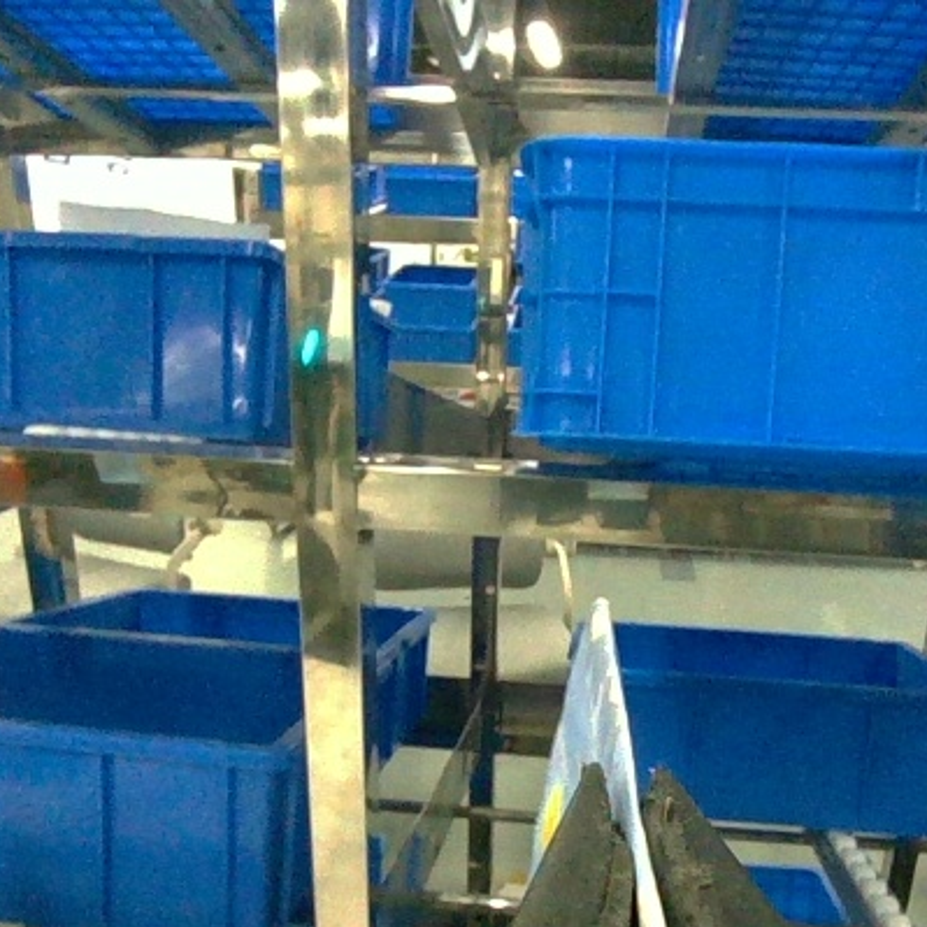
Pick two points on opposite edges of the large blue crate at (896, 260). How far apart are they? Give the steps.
Actual size ~ 16.5 cm
Edges: (890, 466), (900, 150)
Apparent size = sqrt((900 - 890)**2 + (466 - 150)**2) = 316 px
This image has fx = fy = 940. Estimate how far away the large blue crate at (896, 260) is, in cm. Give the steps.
Depth = focal length * actual size / apparent size = 940 * 16.5 / 316 = 49.1 cm
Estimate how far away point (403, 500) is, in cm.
52.9
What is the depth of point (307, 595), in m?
0.549
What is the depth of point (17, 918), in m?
0.718
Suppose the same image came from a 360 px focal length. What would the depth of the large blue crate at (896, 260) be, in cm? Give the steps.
Depth = focal length * actual size / apparent size = 360 * 16.5 / 316 = 18.8 cm
